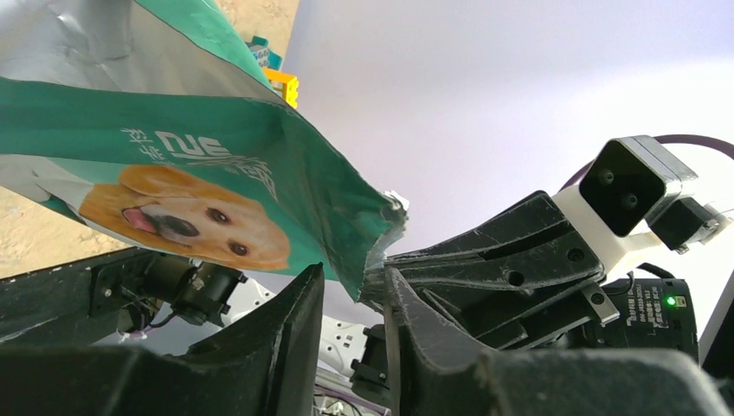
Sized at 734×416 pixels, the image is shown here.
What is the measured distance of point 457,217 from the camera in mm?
743

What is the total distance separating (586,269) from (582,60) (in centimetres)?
64.4

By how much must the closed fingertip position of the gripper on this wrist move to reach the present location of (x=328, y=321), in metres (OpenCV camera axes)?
(-0.054, 0.131, 0.375)

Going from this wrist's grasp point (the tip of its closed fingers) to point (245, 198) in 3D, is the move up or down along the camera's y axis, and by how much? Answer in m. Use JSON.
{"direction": "up", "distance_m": 0.031}

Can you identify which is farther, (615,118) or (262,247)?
(615,118)

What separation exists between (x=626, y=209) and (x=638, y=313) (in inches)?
3.23

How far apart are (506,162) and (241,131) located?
664mm

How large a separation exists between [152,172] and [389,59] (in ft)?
2.124

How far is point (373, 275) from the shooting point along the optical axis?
17.0 cm

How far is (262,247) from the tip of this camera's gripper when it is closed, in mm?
88

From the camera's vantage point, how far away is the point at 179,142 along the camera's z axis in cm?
14.1

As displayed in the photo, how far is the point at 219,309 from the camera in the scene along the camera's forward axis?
0.502 metres

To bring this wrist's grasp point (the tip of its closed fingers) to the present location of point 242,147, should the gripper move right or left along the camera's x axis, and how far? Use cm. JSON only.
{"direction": "left", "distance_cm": 4.0}

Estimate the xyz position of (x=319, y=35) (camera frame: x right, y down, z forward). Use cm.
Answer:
(-10.9, -36.0, 76.2)

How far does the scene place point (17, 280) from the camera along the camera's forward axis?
37.1 cm

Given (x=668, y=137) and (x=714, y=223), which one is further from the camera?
(x=668, y=137)

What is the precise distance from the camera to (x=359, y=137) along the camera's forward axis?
0.767 meters

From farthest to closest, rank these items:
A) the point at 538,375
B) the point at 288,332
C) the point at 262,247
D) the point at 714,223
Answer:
the point at 262,247, the point at 714,223, the point at 288,332, the point at 538,375

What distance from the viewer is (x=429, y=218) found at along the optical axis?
0.754 metres

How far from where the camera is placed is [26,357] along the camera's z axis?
0.105ft

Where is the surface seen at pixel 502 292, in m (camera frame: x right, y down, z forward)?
(0.068, 0.042, 0.194)

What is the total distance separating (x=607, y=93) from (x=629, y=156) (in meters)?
0.596

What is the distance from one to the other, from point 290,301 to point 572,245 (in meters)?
0.151

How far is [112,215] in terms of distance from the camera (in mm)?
214

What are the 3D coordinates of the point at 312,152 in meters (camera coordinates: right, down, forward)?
(-0.019, -0.019, 0.118)

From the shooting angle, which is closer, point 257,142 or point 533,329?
point 257,142

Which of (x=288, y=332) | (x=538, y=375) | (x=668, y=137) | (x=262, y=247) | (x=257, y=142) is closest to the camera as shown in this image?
(x=538, y=375)
